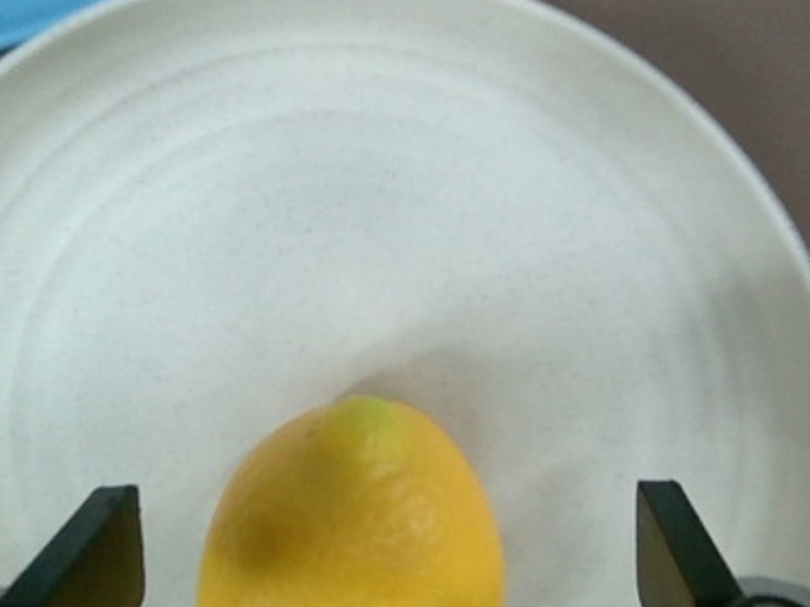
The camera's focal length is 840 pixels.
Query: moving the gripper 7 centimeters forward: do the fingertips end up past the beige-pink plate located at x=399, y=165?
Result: Yep.
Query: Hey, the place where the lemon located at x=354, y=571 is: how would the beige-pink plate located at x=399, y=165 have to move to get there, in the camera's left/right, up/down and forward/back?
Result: 0.7 centimeters to the left, 7.5 centimeters down, 3.0 centimeters back.
